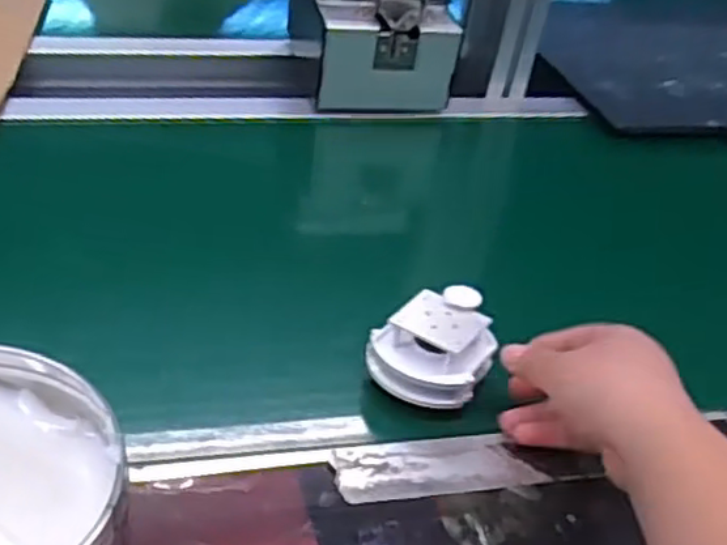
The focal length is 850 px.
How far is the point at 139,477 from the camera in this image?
0.405 meters

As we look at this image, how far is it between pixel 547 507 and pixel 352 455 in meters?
0.102

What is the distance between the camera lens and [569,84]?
2.902ft

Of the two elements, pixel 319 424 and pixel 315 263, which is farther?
pixel 315 263

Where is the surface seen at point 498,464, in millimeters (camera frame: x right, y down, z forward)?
(71, 102, 446)

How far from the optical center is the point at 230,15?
1799 mm

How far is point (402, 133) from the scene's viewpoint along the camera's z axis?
816 millimetres

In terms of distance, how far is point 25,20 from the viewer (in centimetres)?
85.7

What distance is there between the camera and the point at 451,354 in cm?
46.2

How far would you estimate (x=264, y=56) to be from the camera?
35.42 inches

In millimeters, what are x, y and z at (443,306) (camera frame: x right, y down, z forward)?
(45, 20, 488)

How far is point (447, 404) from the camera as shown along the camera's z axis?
1.533 ft

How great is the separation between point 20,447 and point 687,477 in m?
0.264

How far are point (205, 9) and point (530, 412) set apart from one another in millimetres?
1540

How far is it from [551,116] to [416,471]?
531 mm

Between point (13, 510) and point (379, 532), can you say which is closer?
point (13, 510)

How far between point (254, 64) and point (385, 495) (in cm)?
58.7

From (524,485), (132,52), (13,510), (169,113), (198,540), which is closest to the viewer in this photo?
(13,510)

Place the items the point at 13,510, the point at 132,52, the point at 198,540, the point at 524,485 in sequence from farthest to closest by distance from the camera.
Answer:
1. the point at 132,52
2. the point at 524,485
3. the point at 198,540
4. the point at 13,510

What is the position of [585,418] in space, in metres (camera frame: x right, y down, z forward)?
(0.103, 0.069, 0.399)

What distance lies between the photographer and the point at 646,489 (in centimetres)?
35.6

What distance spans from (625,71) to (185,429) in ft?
2.247
